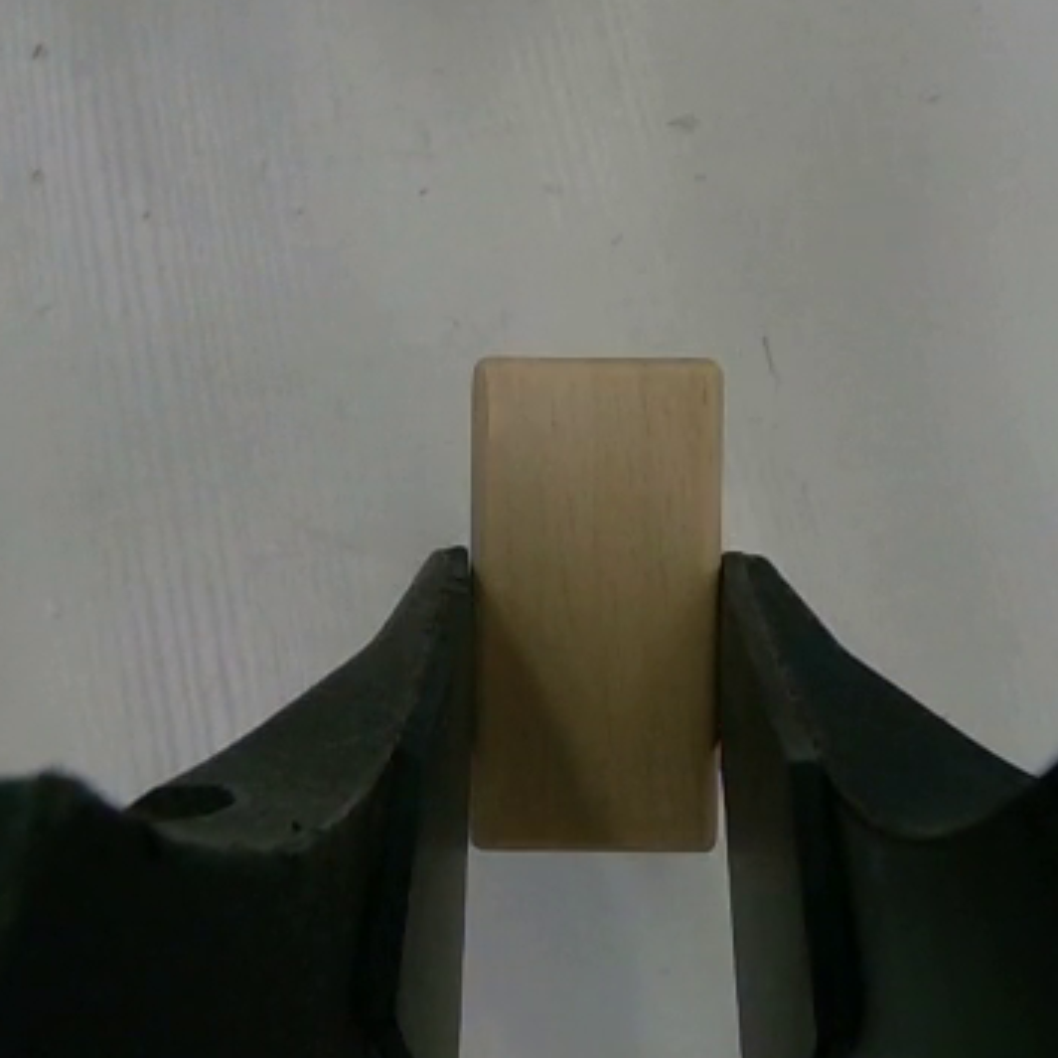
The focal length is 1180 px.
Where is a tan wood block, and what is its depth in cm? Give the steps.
Pixel: (594, 451)
Edge pixels: (596, 362), (596, 847)
Size in the image = 847 - 362 = 485 px
Actual size ~ 5.6 cm
Distance = focal length * actual size / size in the image = 1180 * 5.6 / 485 = 13.6 cm
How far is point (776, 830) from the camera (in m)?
0.077
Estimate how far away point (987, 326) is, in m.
0.290
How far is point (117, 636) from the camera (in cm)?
26.1
